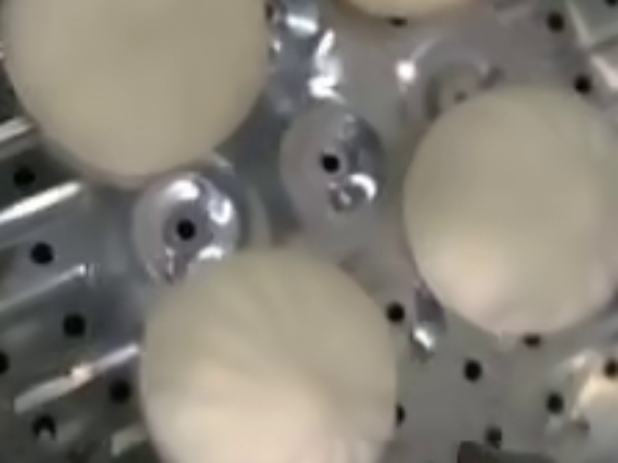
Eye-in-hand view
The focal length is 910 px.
closest to lens, point <29, 76> or point <453, 192>:
point <29, 76>
closest to lens, point <602, 206> or point <20, 54>:
point <20, 54>
3D dist point <358, 115> to point <453, 192> (millimeters):
40
estimated depth of point <358, 115> (millimeters):
300
depth of point <220, 245> (millimeters):
283
depth of point <115, 286> (millimeters):
271
spatial distance point <20, 54> to point <220, 245> (millimeters):
83
